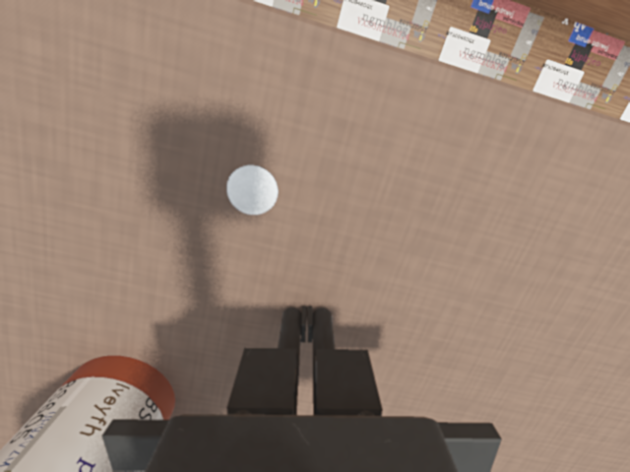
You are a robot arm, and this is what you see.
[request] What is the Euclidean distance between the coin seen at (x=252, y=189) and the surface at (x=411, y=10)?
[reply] Approximately 69.8 cm.
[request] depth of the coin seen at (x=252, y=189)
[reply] It's 13.0 cm away.
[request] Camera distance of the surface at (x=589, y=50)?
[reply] The camera is 65.2 cm from the surface at (x=589, y=50).
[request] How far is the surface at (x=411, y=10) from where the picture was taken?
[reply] 61.9 cm from the camera.
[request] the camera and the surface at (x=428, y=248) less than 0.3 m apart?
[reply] yes
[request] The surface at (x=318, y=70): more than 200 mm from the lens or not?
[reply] no
